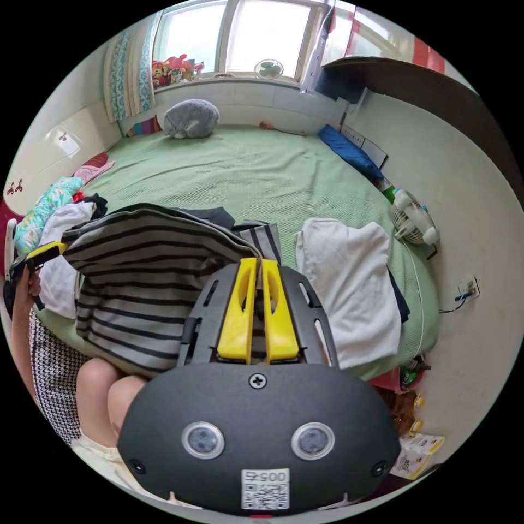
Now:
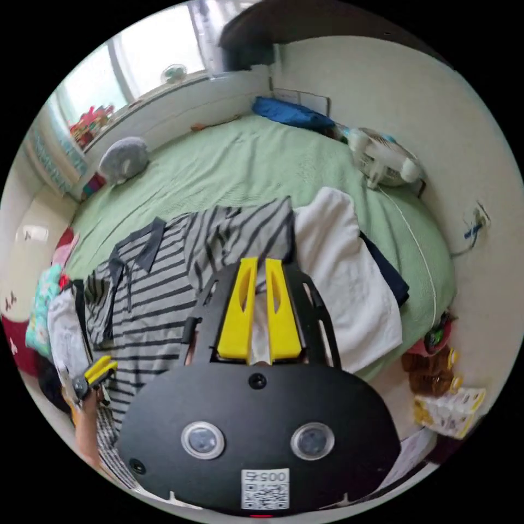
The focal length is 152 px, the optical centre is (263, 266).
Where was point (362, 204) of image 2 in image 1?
[389, 246]
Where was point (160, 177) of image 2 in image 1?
[225, 151]
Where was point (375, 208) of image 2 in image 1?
[397, 253]
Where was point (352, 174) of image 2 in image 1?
[388, 222]
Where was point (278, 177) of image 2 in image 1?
[334, 200]
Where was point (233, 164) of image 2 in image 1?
[298, 172]
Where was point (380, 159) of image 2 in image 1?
[413, 219]
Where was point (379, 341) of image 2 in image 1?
[384, 344]
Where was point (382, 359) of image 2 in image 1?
[379, 365]
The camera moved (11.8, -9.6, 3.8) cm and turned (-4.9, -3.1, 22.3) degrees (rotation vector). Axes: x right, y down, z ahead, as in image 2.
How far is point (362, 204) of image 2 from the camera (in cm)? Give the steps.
Same point in image 1: (389, 246)
Lens distortion: too large to triangulate
Estimated depth ~ 32.2 cm
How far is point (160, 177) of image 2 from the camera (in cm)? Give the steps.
Same point in image 1: (225, 151)
Lens distortion: too large to triangulate
Estimated depth ~ 56.0 cm
